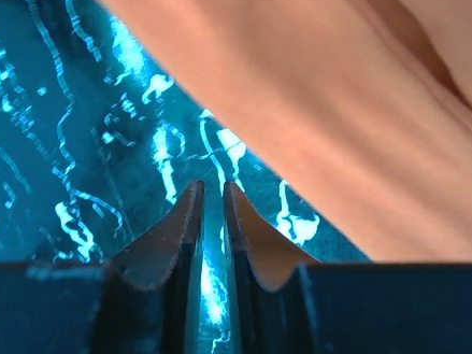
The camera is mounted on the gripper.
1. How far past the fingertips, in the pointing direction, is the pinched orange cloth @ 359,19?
Approx. 0.054 m.
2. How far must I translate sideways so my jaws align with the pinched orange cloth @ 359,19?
Right 0.056 m.
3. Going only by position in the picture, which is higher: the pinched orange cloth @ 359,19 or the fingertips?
The pinched orange cloth @ 359,19.
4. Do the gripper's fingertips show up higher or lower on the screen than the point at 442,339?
Higher.
